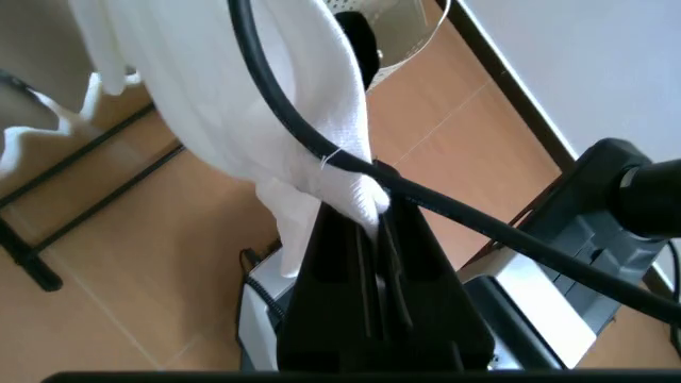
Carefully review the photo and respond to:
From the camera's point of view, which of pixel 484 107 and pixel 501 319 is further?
pixel 484 107

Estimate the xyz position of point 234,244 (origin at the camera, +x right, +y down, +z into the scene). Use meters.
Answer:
(-0.345, 0.178, 1.160)

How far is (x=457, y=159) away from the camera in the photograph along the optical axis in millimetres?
1414

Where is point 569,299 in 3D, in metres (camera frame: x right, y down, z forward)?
(0.257, 0.121, 0.384)

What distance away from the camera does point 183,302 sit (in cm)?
109.9

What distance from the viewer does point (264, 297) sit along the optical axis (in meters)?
0.92

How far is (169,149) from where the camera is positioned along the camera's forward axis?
114.0 centimetres

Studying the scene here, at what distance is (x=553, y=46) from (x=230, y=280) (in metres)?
1.39

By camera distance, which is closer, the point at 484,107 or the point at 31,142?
the point at 31,142

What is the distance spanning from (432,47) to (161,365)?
1.51 meters

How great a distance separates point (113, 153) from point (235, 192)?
0.39 metres

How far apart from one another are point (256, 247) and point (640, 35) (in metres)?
1.34

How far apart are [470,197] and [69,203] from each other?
1.40 m

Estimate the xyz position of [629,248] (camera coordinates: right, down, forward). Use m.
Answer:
(0.345, 0.069, 0.410)

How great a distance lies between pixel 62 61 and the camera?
90.7 cm

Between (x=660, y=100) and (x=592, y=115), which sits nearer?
(x=660, y=100)

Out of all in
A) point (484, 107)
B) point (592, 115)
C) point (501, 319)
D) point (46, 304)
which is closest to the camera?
point (501, 319)

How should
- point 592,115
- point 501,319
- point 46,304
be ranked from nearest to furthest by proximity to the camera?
point 501,319
point 46,304
point 592,115

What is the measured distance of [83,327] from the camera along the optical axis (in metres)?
1.02

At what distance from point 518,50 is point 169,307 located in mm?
1553

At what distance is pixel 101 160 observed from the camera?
3.563 feet

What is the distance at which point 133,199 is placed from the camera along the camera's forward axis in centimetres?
109.7

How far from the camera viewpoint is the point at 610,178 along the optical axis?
1.391 ft
